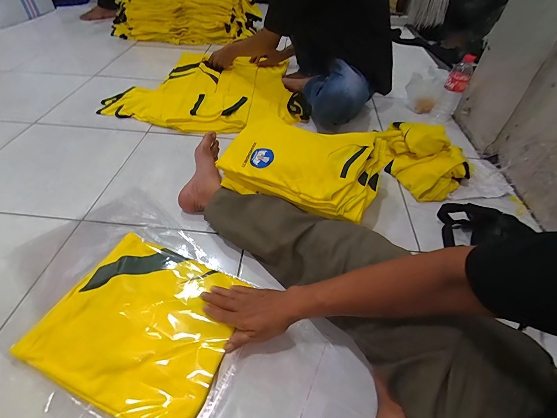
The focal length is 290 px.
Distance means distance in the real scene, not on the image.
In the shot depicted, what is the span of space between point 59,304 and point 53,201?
33.9cm

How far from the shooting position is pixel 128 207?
2.424ft

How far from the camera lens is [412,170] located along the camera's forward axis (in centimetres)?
85.1

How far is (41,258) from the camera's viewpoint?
634 millimetres

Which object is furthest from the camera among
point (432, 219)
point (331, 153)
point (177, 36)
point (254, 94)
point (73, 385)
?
point (177, 36)

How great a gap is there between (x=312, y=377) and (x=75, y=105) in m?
1.26

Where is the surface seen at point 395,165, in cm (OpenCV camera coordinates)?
(35.1, -13.2, 88.7)

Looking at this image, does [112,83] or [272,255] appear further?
[112,83]

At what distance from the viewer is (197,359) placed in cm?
49.5

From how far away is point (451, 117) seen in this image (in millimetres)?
1175

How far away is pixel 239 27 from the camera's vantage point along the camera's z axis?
1.74 m

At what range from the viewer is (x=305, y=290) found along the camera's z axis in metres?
0.46

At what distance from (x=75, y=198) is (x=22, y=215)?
4.66 inches

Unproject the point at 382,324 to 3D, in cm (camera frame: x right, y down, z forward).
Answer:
(15.0, 16.8, 43.1)

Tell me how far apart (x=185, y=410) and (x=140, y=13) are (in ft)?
6.56

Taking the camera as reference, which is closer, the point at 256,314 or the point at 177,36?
the point at 256,314

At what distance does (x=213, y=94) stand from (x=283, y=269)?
0.87 m

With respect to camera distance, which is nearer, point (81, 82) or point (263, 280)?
point (263, 280)

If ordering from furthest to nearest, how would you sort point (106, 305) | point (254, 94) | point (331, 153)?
point (254, 94) > point (331, 153) > point (106, 305)

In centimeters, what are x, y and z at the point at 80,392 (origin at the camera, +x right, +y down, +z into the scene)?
(-30.9, 28.5, 45.3)

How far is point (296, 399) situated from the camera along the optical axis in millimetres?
467

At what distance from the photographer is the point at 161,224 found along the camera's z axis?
70.5 cm

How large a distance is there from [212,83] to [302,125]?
46.8 cm
